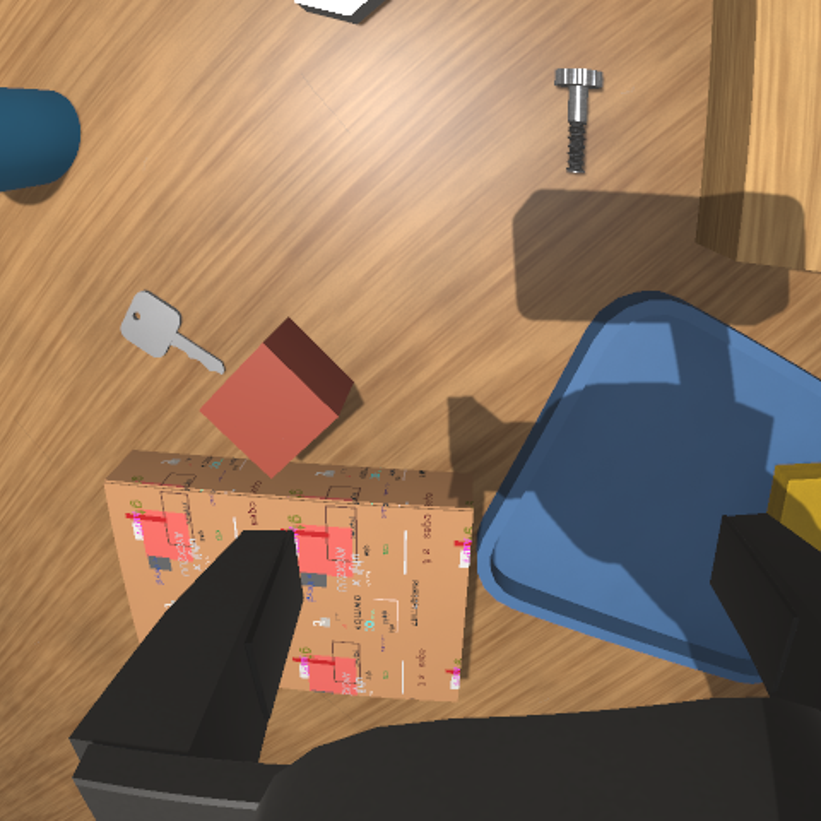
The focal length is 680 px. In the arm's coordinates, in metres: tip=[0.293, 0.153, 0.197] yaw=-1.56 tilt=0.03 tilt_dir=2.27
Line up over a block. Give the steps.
Block: at (279, 399)
Spot straight below the gripper: (482, 305)
Error right in the picture ≈ -0.080 m
Error up in the picture ≈ -0.026 m
Picture right, in the arm's axes = (cos(yaw), sin(yaw)) = (cos(-1.56), sin(-1.56)) = (0.011, -1.000)
Picture up, in the arm's axes = (-sin(yaw), cos(yaw)) = (1.000, 0.011)
Move = error right × picture right + error up × picture up = -0.080 × (0.011, -1.000) + (-0.026) × (1.000, 0.011) = (-0.027, 0.080) m
Target = tip + move = (0.293, 0.153) + (-0.027, 0.080) = (0.266, 0.233) m
Distance to move = √((-0.027)² + 0.080²) = 0.084 m
Already lined up (within 0.02 m)? 0.084 ≥ 0.02, so no
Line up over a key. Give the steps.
Key: at (161, 330)
Spot straight below the gripper: (482, 305)
Error right in the picture ≈ -0.146 m
Error up in the picture ≈ -0.006 m
Picture right, in the arm's axes = (cos(yaw), sin(yaw)) = (cos(-1.56), sin(-1.56)) = (0.011, -1.000)
Picture up, in the arm's axes = (-sin(yaw), cos(yaw)) = (1.000, 0.011)
Move = error right × picture right + error up × picture up = -0.146 × (0.011, -1.000) + (-0.006) × (1.000, 0.011) = (-0.008, 0.146) m
Target = tip + move = (0.293, 0.153) + (-0.008, 0.146) = (0.285, 0.299) m
Distance to move = √((-0.008)² + 0.146²) = 0.146 m
Already lined up (within 0.02 m)? 0.146 ≥ 0.02, so no
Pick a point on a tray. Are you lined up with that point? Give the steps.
Tray: at (673, 479)
Spot straight below the gripper: (482, 305)
Error right in the picture ≈ 0.092 m
Error up in the picture ≈ -0.084 m
Picture right, in the arm's axes = (cos(yaw), sin(yaw)) = (cos(-1.56), sin(-1.56)) = (0.011, -1.000)
Picture up, in the arm's axes = (-sin(yaw), cos(yaw)) = (1.000, 0.011)
Move = error right × picture right + error up × picture up = 0.092 × (0.011, -1.000) + (-0.084) × (1.000, 0.011) = (-0.083, -0.093) m
Target = tip + move = (0.293, 0.153) + (-0.083, -0.093) = (0.210, 0.060) m
Distance to move = √((-0.083)² + (-0.093)²) = 0.125 m
Lined up (within 0.02 m)? 0.125 ≥ 0.02, so no
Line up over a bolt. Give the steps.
Bolt: at (577, 108)
Spot straight below the gripper: (482, 305)
Error right in the picture ≈ 0.037 m
Error up in the picture ≈ 0.083 m
Picture right, in the arm's axes = (cos(yaw), sin(yaw)) = (cos(-1.56), sin(-1.56)) = (0.011, -1.000)
Picture up, in the arm's axes = (-sin(yaw), cos(yaw)) = (1.000, 0.011)
Move = error right × picture right + error up × picture up = 0.037 × (0.011, -1.000) + 0.083 × (1.000, 0.011) = (0.083, -0.036) m
Target = tip + move = (0.293, 0.153) + (0.083, -0.036) = (0.376, 0.117) m
Distance to move = √(0.083² + (-0.036)²) = 0.090 m
Already lined up (within 0.02 m)? 0.090 ≥ 0.02, so no
